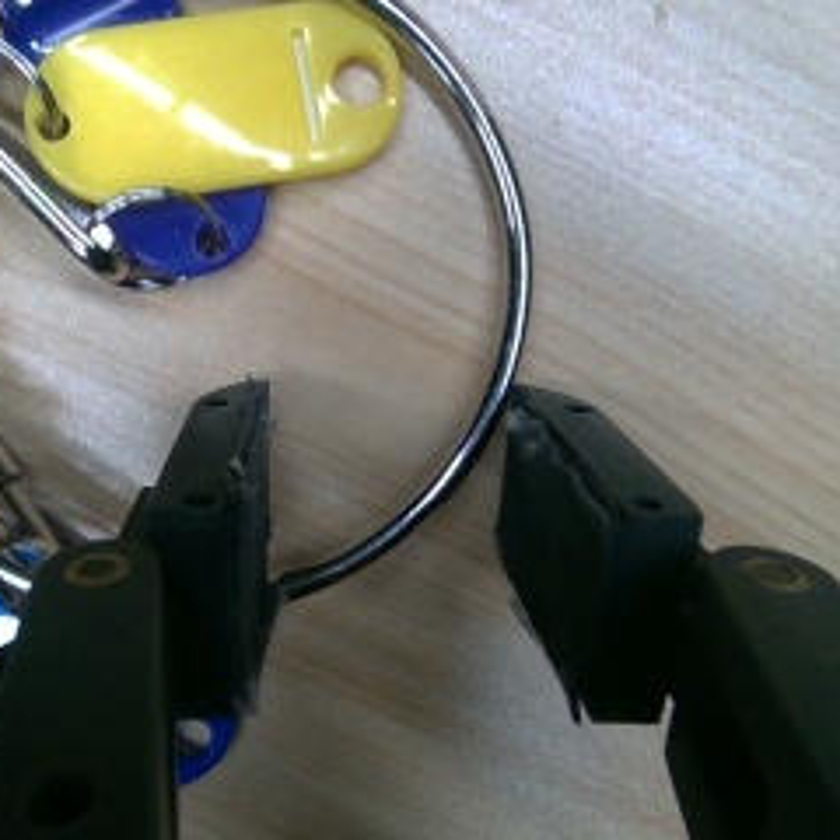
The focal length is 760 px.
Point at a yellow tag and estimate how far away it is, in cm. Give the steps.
Position in the image: (246, 96)
Edge pixels: (26, 127), (400, 76)
Apparent span = sqrt((400 - 26)**2 + (127 - 76)**2) = 377 px
True span ~ 4.8 cm
Depth = focal length * true span / apparent span = 760 * 4.8 / 377 = 9.7 cm
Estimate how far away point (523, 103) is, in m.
0.10
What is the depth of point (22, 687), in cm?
5.6
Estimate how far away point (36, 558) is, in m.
0.10
